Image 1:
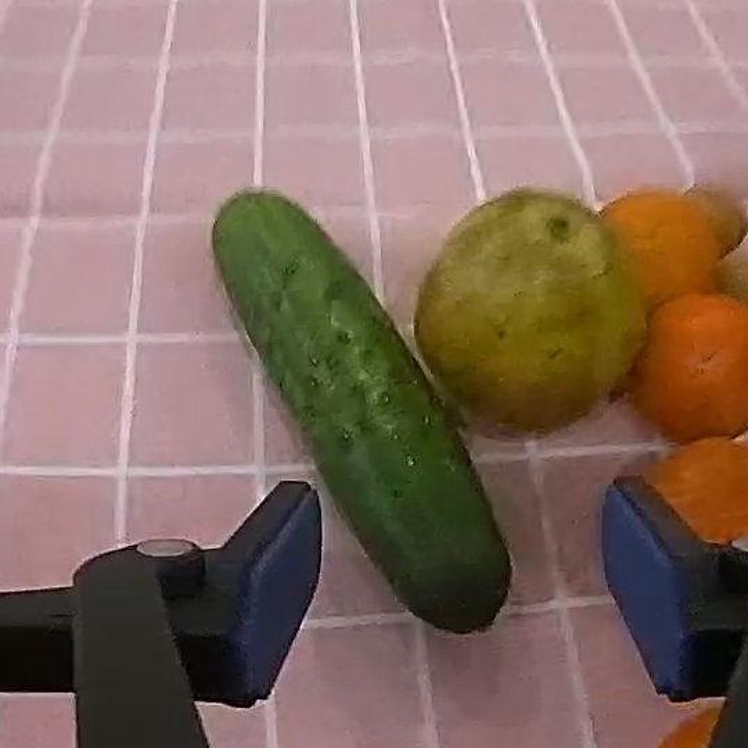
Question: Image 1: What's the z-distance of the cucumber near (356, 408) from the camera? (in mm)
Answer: 256 millimeters

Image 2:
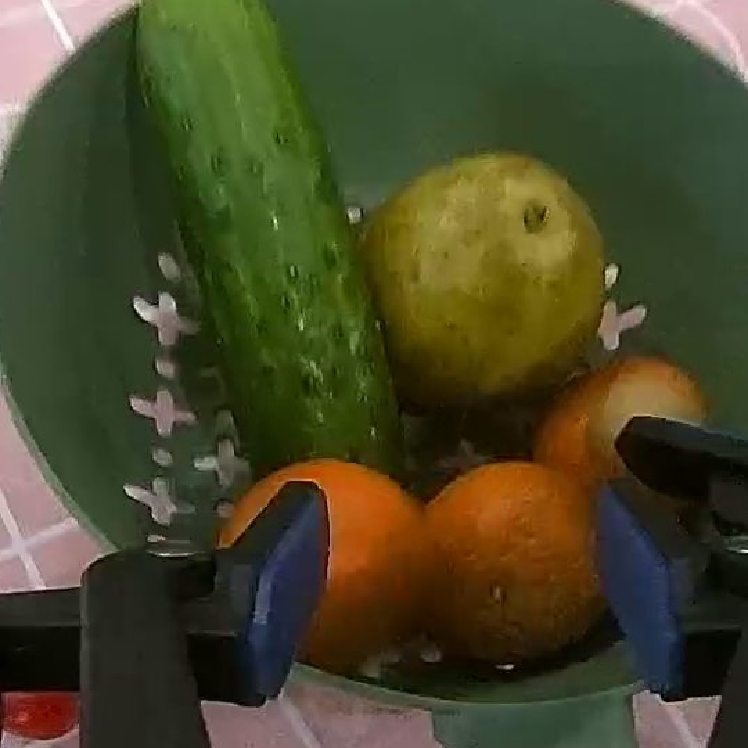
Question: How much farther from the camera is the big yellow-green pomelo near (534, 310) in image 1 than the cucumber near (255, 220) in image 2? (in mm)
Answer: 37 millimeters

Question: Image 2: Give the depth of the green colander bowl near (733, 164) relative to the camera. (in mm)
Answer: 264 millimeters

